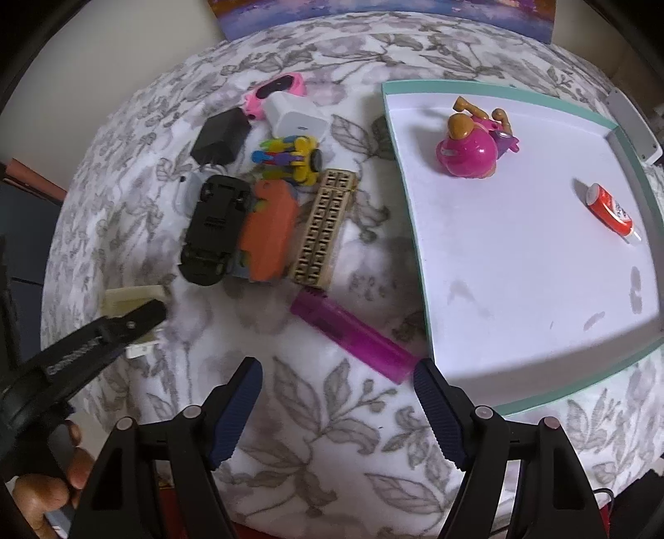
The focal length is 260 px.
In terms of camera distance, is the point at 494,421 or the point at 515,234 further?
the point at 515,234

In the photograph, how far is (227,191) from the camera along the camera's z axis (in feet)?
0.48

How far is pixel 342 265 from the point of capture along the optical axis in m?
0.16

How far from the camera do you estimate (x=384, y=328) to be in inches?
5.83

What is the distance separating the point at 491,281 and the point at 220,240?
0.558 ft

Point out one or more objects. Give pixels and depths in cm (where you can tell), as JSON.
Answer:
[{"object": "clip", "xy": [129, 299], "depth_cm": 13.7}, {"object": "orange-red tube", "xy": [610, 207]}, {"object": "purple lighter-like stick", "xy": [353, 336], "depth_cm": 14.1}, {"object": "pink toy", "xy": [469, 149], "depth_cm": 11.8}]

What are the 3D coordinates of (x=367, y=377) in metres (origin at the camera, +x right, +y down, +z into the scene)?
(0.018, 0.051, 0.145)

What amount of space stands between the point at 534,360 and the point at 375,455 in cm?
11.8

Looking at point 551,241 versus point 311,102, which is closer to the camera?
point 551,241

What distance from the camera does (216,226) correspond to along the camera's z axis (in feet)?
0.47

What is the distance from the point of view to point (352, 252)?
0.521ft

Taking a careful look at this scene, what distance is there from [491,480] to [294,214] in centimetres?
16.6

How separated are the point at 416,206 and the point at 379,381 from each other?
11.2 centimetres

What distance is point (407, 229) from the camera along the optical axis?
0.15 meters

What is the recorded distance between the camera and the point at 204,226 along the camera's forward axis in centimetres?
14.2

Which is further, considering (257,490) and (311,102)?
(311,102)

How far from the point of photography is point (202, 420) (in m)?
0.07

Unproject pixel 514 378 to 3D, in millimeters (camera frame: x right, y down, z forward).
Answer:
(111, 54, 124)
